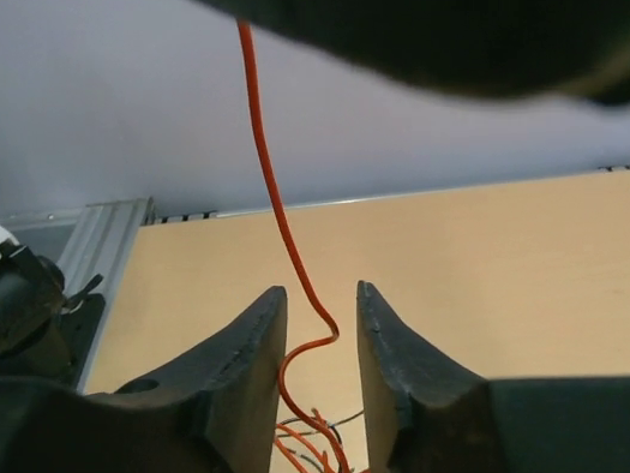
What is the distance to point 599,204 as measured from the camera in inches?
23.32

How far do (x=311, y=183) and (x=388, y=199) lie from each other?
0.122 metres

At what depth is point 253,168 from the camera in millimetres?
675

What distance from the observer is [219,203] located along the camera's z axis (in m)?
0.705

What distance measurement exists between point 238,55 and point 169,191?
0.727ft

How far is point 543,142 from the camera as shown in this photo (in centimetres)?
69.1

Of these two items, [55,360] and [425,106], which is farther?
[425,106]

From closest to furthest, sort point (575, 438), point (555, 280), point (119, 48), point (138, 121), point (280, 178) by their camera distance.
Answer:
point (575, 438)
point (555, 280)
point (119, 48)
point (138, 121)
point (280, 178)

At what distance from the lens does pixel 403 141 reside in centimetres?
66.9

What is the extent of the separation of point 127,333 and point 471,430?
522 mm

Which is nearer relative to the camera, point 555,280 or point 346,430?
point 346,430

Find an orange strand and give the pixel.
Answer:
(267, 168)

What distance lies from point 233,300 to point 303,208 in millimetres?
179

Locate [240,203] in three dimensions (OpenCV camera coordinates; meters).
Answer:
(-0.109, -0.049, 0.708)

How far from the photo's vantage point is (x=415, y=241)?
571 mm

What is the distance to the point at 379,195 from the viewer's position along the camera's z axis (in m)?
0.718

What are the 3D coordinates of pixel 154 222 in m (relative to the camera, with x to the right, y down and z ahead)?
(-0.225, -0.020, 0.676)

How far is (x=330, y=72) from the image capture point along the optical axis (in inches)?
23.62
